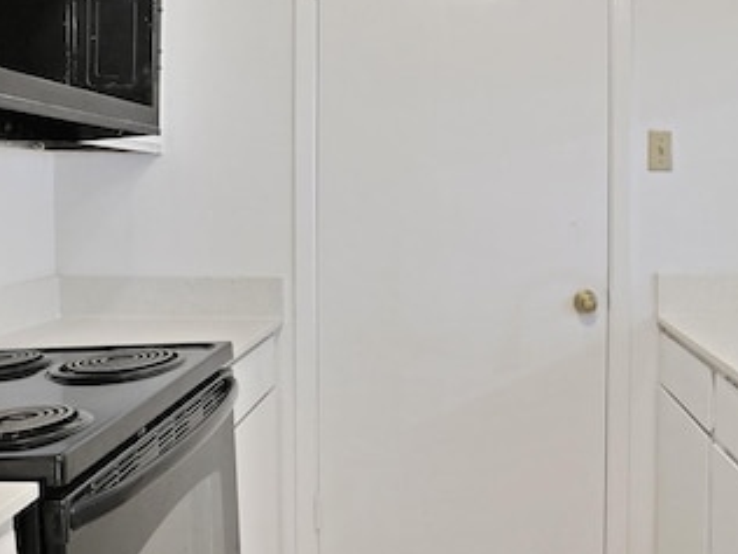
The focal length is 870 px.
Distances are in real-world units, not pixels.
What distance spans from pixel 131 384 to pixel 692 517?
1294mm

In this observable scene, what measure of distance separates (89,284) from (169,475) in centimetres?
107

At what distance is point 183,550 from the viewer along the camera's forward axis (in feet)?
5.43

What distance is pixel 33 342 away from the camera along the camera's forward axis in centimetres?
217

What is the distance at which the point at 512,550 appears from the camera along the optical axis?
8.05 ft

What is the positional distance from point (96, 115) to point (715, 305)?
167cm

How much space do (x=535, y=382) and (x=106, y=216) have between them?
4.16 feet

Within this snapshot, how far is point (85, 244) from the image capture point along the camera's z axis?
2504 mm

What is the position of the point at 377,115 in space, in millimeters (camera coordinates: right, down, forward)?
(25, -443, 2368)

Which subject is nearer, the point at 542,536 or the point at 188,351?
the point at 188,351

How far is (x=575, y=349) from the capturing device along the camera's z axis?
2.38 meters

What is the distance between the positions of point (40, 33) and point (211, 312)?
0.95 m

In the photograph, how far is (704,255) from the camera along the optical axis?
2.33 m

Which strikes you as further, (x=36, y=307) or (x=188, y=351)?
(x=36, y=307)

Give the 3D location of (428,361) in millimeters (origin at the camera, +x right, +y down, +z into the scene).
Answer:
(169, 230, 2426)

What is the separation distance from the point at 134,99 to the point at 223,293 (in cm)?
80

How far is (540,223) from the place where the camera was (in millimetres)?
2356

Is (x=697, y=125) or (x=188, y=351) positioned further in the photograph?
(x=697, y=125)

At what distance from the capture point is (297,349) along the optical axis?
8.02ft

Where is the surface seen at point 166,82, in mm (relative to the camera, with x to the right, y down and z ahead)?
(-547, -534, 2425)

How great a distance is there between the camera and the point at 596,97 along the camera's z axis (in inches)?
90.6
